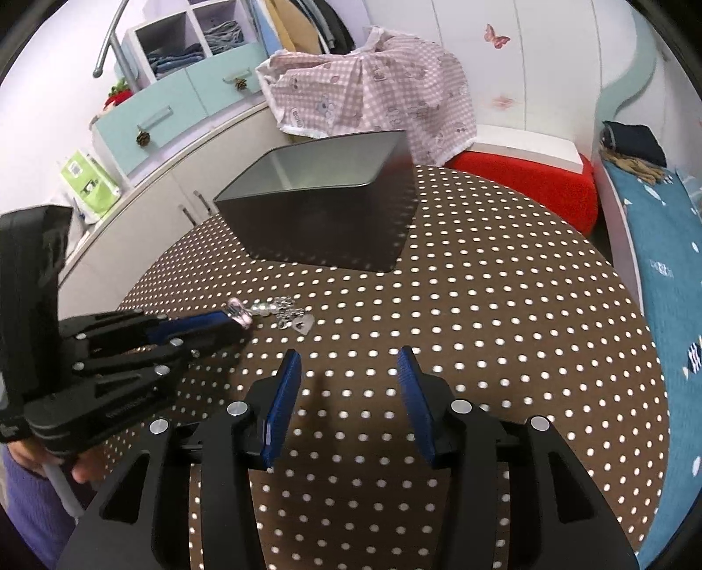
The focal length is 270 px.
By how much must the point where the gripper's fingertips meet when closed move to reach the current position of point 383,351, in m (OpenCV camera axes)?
(0.020, -0.003, 0.019)

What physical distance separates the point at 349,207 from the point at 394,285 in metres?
0.059

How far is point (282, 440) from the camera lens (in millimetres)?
78

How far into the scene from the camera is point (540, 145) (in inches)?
32.57

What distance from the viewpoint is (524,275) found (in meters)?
0.149

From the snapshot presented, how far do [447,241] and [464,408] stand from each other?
5.61 inches

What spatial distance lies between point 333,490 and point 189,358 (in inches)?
4.07

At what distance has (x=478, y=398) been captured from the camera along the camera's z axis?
0.378 feet

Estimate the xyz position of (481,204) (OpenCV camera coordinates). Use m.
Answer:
(0.117, -0.076, 0.204)

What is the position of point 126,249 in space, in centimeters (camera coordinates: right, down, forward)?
(-66.0, -12.7, 61.2)

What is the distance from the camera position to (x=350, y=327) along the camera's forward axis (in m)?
0.165

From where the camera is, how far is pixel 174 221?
0.722 metres

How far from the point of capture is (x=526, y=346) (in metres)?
0.122

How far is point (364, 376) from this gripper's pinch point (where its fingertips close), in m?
0.018

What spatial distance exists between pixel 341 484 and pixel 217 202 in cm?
21.3

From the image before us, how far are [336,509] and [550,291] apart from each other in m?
0.173

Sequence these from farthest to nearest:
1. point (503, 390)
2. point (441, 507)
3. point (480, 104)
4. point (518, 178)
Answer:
point (480, 104) → point (518, 178) → point (503, 390) → point (441, 507)

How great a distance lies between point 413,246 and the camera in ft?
0.640

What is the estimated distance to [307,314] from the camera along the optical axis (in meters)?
0.181

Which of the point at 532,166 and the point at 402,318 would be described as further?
the point at 532,166

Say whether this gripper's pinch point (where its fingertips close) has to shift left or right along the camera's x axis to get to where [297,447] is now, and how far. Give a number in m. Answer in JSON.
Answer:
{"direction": "left", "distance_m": 0.026}

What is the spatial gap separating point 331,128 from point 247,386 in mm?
828

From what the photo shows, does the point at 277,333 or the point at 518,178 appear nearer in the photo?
the point at 277,333

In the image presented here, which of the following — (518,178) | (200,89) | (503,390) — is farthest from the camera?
(518,178)

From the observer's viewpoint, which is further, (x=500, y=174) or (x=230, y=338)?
(x=500, y=174)

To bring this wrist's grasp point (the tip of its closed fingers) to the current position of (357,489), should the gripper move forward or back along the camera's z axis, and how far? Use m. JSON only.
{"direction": "back", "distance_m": 0.026}

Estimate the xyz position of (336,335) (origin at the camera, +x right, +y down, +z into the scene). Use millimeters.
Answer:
(-6, 26, 165)
